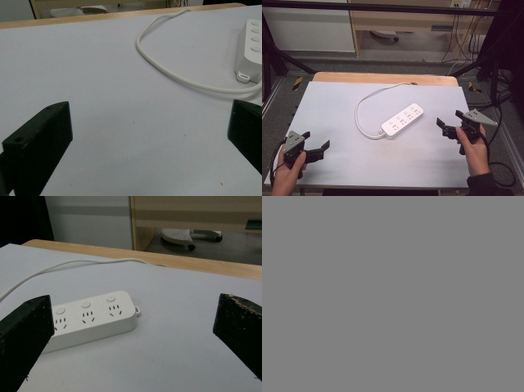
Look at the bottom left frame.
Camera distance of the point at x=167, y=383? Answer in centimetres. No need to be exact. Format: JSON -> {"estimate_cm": 21}
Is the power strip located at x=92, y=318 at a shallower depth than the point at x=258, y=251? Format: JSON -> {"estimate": true}
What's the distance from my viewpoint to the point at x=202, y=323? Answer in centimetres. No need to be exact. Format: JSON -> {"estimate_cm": 28}
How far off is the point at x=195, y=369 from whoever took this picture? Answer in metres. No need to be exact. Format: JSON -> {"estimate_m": 0.22}
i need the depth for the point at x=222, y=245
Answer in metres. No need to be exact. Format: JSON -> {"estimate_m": 1.76}
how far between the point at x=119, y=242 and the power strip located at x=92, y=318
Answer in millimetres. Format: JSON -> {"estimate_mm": 1375}
